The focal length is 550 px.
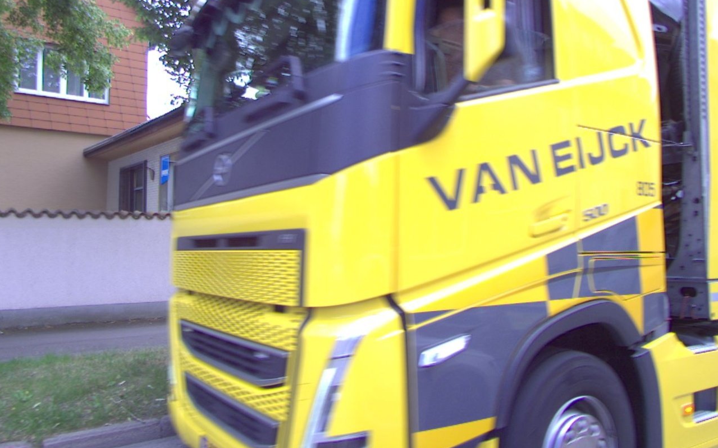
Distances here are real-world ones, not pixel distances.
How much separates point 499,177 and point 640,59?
142 cm

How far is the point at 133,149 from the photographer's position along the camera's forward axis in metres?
16.3

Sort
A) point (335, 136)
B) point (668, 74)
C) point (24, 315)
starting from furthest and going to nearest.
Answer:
1. point (24, 315)
2. point (668, 74)
3. point (335, 136)

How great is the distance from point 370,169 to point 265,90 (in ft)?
6.62

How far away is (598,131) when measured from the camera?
2.99 metres

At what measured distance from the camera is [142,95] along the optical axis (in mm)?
17856

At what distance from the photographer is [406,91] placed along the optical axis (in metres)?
2.52

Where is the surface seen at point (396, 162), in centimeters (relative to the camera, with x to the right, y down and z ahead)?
(17, -26, 253)

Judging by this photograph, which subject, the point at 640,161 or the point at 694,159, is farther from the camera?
the point at 694,159

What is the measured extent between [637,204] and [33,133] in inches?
680

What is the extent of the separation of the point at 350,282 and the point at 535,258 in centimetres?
87

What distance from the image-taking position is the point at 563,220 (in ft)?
9.15

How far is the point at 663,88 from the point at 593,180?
933 millimetres

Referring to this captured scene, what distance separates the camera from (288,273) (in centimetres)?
324

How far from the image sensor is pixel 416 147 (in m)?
2.49

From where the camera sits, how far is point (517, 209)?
2.61m

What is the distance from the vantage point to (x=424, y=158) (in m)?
2.45

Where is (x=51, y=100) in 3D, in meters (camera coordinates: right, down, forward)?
(-9.46, -3.67, 16.19)

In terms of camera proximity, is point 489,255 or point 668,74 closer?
point 489,255

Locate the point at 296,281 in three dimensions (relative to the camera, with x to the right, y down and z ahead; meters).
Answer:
(-0.36, 0.32, 3.15)

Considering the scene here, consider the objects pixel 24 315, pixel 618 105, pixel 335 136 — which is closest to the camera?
pixel 335 136

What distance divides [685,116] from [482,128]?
227cm

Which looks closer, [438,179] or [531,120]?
[438,179]
